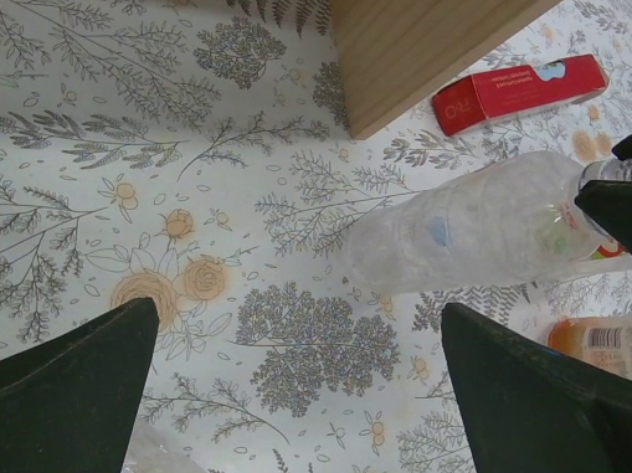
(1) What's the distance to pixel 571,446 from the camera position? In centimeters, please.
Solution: About 7.7 centimeters.
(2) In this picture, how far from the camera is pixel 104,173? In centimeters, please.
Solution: About 29.9 centimeters.
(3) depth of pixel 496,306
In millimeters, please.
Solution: About 432 millimeters.
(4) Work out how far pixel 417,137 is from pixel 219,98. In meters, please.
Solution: About 0.179 meters.
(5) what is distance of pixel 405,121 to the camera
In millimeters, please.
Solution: About 429 millimeters.
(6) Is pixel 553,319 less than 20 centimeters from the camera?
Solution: No.
